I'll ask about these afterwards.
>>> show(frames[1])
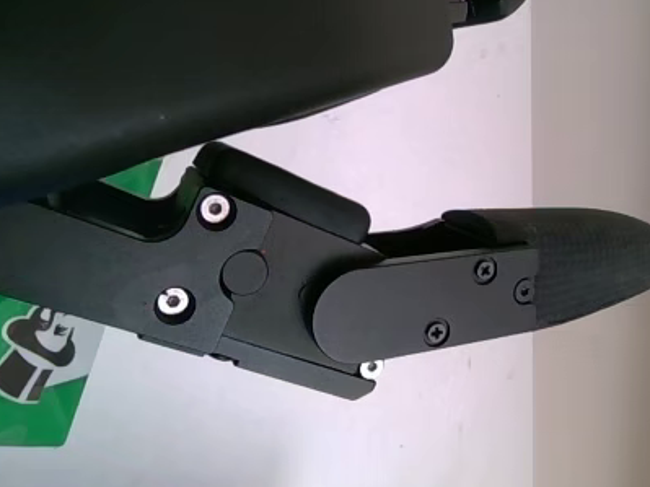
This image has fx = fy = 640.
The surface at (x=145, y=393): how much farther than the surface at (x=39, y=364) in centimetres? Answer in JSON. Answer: {"value_cm": 4.4}
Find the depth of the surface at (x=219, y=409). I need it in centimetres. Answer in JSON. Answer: {"value_cm": 17.9}
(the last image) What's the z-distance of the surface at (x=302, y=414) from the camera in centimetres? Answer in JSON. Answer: {"value_cm": 20.7}
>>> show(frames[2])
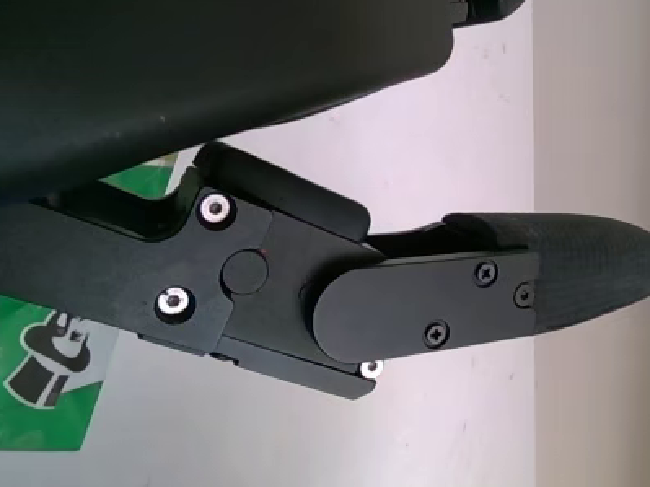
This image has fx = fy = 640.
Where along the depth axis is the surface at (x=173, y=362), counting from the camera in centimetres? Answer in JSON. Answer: {"value_cm": 16.4}
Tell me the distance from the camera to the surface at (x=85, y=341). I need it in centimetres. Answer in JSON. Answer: {"value_cm": 12.1}
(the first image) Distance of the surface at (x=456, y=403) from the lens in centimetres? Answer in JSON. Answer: {"value_cm": 29.3}
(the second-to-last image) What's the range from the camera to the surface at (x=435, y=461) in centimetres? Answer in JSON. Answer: {"value_cm": 28.5}
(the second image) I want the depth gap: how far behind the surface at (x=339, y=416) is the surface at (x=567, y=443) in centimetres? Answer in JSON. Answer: {"value_cm": 20.3}
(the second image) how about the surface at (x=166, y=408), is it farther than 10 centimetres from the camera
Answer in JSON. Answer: {"value": true}
